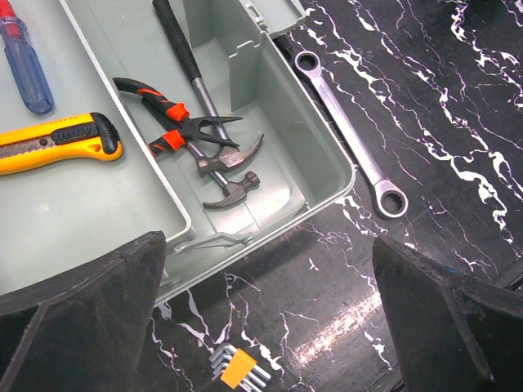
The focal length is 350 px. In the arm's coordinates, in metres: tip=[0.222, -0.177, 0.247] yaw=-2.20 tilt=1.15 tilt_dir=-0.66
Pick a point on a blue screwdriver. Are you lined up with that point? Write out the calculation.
Blue screwdriver: pixel (30, 79)
Spot straight below the gripper: (255, 276)
Gap right in the picture ≈ -0.174 m
Gap up in the picture ≈ 0.133 m
Picture right, in the arm's axes = (cos(yaw), sin(yaw)) = (cos(-2.20), sin(-2.20)) = (-0.589, -0.808)
Picture up, in the arm's axes = (-sin(yaw), cos(yaw)) = (0.808, -0.589)
Move = gap right × picture right + gap up × picture up = -0.174 × (-0.589, -0.808) + 0.133 × (0.808, -0.589) = (0.210, 0.062) m
New position = tip + move = (0.222, -0.177) + (0.210, 0.062) = (0.432, -0.115) m
Distance to move = √(0.210² + 0.062²) = 0.219 m
Lined up (within 0.02 m)? 0.219 ≥ 0.02, so no
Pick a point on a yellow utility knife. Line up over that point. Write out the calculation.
Yellow utility knife: pixel (81, 136)
Spot straight below the gripper: (255, 276)
Gap right in the picture ≈ -0.129 m
Gap up in the picture ≈ 0.087 m
Picture right, in the arm's axes = (cos(yaw), sin(yaw)) = (cos(-2.20), sin(-2.20)) = (-0.589, -0.808)
Picture up, in the arm's axes = (-sin(yaw), cos(yaw)) = (0.808, -0.589)
Move = gap right × picture right + gap up × picture up = -0.129 × (-0.589, -0.808) + 0.087 × (0.808, -0.589) = (0.146, 0.053) m
New position = tip + move = (0.222, -0.177) + (0.146, 0.053) = (0.368, -0.124) m
Distance to move = √(0.146² + 0.053²) = 0.155 m
Lined up to begin with (within 0.02 m)? 0.155 ≥ 0.02, so no
